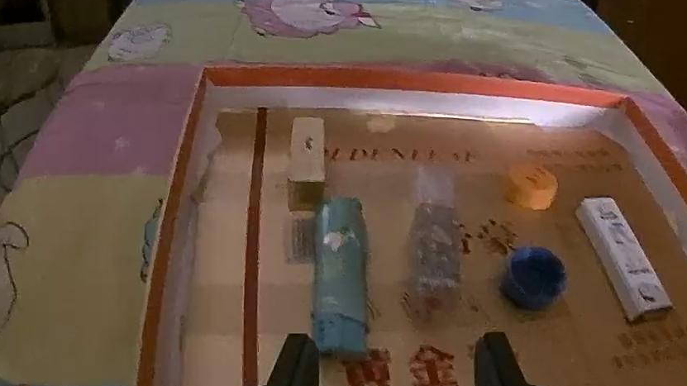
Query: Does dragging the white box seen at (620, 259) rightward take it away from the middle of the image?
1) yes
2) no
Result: 1)
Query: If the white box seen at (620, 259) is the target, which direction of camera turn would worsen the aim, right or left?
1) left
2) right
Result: 1)
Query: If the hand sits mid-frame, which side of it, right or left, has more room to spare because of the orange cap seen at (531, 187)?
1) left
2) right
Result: 1)
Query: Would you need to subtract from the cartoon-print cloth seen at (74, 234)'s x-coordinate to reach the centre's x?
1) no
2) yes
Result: 1)
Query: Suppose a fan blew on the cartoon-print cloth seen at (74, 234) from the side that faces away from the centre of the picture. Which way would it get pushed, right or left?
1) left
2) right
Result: 2)
